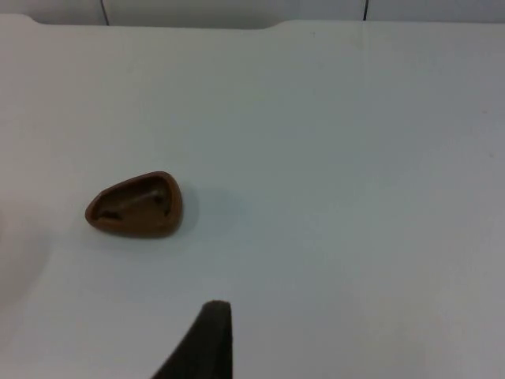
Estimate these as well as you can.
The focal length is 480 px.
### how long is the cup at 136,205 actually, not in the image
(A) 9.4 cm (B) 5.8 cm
A

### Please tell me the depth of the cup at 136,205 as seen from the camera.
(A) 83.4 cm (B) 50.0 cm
B

